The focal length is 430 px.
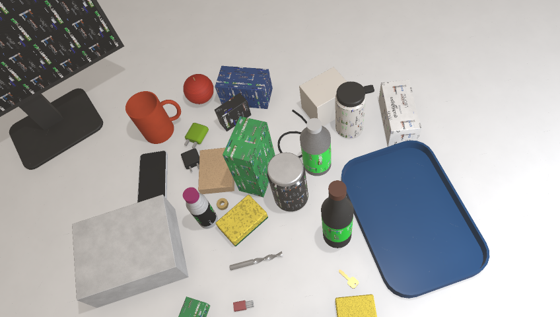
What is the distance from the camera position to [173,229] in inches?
35.91

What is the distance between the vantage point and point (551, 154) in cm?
95.2

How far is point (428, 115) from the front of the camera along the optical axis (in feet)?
3.393

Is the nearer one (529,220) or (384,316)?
(384,316)

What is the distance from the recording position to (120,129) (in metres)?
1.120

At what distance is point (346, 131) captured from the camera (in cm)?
100.1

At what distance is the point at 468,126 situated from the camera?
100.8cm

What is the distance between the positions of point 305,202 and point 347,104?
9.05 inches

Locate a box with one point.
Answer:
(321,96)

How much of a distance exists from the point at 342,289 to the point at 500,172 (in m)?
0.434

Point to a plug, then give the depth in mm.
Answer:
[191,159], 1028 mm

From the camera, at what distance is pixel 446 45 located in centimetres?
113.1

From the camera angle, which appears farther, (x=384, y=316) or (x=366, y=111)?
(x=366, y=111)

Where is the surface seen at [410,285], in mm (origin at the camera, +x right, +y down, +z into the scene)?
(256, 249, 849)

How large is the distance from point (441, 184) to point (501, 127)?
210mm

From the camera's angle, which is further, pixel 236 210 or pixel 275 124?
pixel 275 124

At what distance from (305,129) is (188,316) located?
0.439 meters

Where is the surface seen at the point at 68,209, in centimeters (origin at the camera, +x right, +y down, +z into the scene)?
(-49.9, 12.1, 102.2)

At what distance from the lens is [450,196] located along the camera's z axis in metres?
0.928
